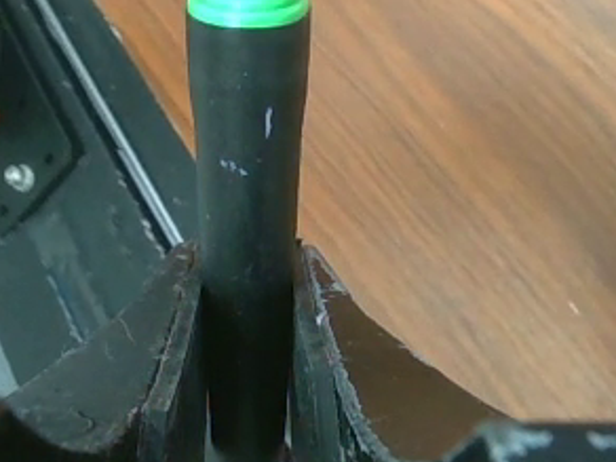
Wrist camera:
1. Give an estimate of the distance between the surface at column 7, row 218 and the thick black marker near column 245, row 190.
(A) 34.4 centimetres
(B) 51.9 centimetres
A
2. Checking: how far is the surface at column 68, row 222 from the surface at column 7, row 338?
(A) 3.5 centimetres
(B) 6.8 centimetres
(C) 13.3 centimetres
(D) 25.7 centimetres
B
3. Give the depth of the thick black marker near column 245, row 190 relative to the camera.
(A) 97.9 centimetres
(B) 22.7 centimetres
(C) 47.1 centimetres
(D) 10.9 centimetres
D
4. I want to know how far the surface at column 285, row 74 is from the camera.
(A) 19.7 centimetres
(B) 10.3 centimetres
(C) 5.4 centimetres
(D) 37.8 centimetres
B
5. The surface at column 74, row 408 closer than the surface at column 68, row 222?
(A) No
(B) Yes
B
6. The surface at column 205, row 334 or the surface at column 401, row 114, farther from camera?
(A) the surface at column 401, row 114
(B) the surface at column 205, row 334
A
